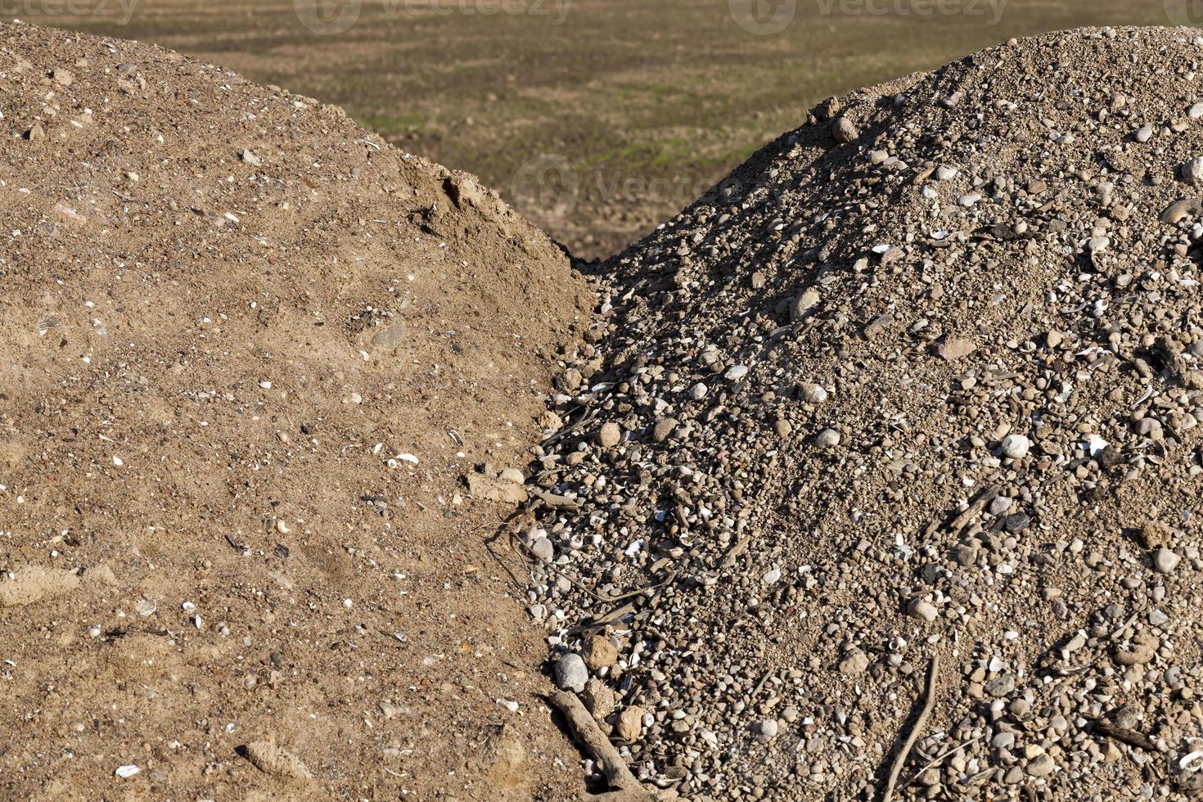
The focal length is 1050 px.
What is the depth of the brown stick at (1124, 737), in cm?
342.2
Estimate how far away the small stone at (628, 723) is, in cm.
377.3
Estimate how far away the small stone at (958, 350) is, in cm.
451.6
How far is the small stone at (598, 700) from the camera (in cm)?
388.7
